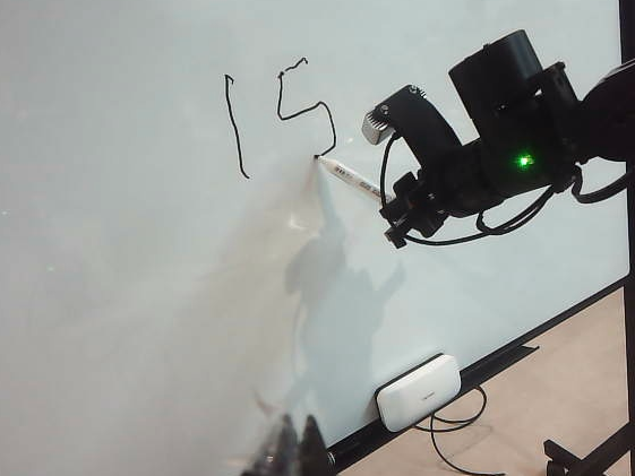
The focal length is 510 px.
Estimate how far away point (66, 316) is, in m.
0.488
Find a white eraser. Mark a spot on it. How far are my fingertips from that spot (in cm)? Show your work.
Where the fingertips would meet: pixel (295, 434), depth: about 9.5 cm
White eraser: pixel (419, 391), depth: about 68.7 cm
Ahead = object depth - fingertip depth = 68.7 - 9.5 = 59.2 cm
Right of the fingertips: about 10.7 cm
Down from the fingertips: about 18.0 cm
Total distance = sqrt(ahead^2 + right^2 + down^2) = sqrt(59.2^2 + 10.7^2 + 18.0^2) = 62.8 cm
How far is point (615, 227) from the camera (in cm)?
87.5
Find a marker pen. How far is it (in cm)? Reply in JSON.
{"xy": [353, 181], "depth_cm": 60.1}
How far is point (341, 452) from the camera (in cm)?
65.8
